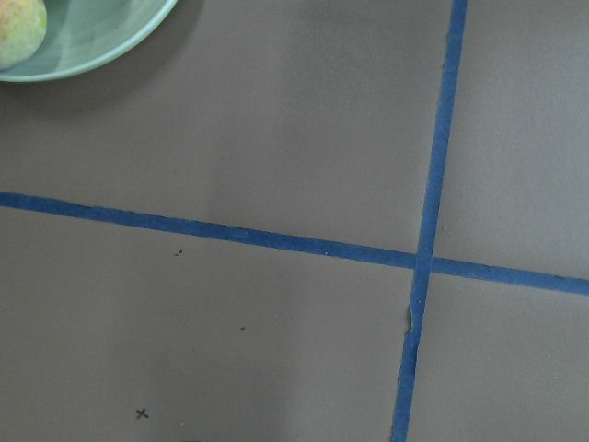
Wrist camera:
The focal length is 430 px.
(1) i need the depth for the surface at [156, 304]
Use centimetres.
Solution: 28.4 cm.
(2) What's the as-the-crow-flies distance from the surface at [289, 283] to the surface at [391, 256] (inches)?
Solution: 2.8 in.
